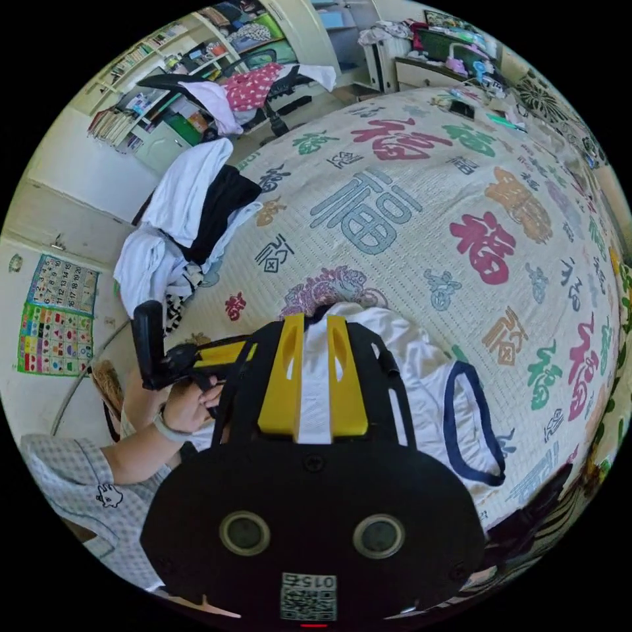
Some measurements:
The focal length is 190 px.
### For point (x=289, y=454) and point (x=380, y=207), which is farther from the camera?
point (x=380, y=207)

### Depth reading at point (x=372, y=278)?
0.243 m

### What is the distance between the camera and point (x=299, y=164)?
0.310 m

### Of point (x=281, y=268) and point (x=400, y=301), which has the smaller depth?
point (x=400, y=301)

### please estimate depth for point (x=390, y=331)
0.228 m

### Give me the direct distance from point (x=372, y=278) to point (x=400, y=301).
0.049 m

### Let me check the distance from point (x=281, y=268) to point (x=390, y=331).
0.186 m

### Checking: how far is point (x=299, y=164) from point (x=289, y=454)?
0.455 m

